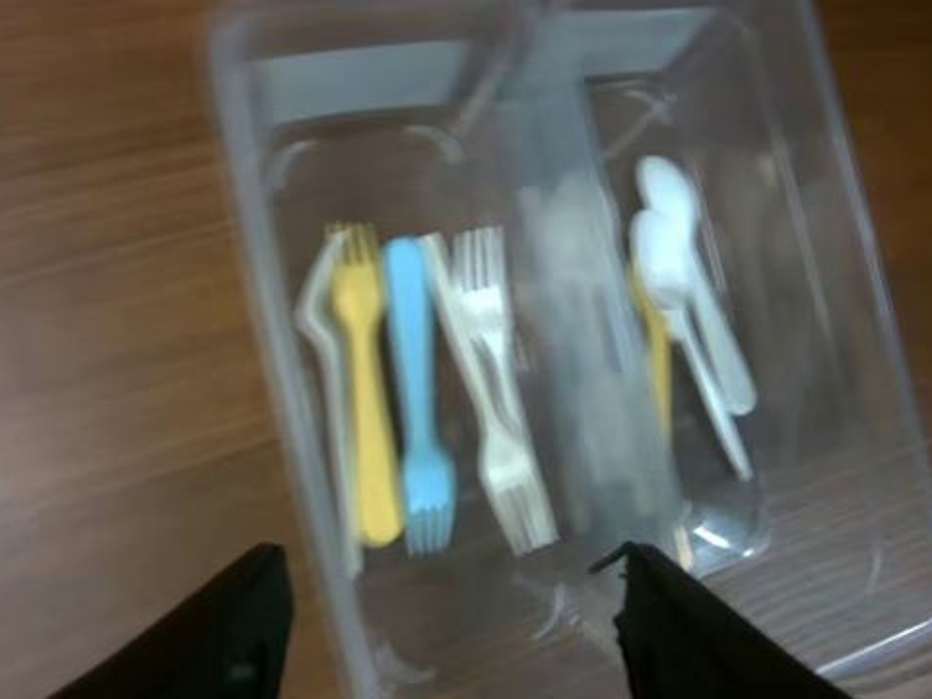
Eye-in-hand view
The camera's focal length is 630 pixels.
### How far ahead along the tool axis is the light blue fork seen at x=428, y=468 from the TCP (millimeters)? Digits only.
183

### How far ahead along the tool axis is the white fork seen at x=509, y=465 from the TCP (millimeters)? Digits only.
203

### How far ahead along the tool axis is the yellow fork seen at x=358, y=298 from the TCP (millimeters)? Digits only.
218

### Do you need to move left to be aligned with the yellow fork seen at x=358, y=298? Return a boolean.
True

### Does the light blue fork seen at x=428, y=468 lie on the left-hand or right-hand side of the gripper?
left

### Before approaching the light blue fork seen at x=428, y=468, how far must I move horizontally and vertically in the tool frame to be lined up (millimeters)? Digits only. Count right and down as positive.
-16, +117

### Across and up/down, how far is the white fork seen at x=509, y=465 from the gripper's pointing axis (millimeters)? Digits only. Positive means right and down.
+26, +129

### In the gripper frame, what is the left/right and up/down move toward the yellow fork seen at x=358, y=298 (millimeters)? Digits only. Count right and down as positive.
-50, +41

